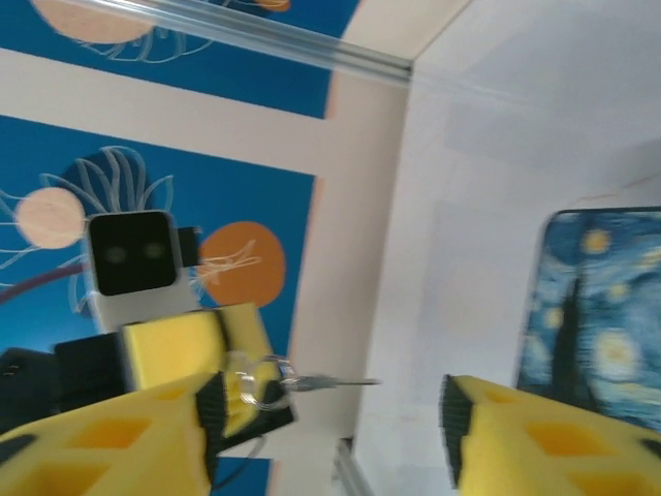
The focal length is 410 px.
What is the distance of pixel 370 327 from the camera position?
782 millimetres

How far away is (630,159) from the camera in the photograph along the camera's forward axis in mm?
273

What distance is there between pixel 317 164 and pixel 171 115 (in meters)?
0.273

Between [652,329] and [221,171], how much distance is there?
2.212ft

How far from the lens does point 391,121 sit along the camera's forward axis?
800mm

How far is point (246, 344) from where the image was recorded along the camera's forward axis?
0.141 meters

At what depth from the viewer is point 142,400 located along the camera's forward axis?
0.246ft

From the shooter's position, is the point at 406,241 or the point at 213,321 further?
the point at 406,241

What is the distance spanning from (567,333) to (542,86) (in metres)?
0.263

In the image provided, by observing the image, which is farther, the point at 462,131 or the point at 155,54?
the point at 155,54

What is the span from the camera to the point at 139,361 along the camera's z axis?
139mm

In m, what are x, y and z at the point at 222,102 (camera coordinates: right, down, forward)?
(-0.192, -0.263, 0.732)

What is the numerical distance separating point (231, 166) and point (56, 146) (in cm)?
28.9

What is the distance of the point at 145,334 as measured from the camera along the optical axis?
14.1cm

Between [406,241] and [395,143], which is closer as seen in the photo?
[406,241]

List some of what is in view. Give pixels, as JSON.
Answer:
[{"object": "clear ring", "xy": [253, 377]}]

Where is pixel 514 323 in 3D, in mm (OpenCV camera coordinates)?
(166, 67, 359)

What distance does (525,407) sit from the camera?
7.3 centimetres
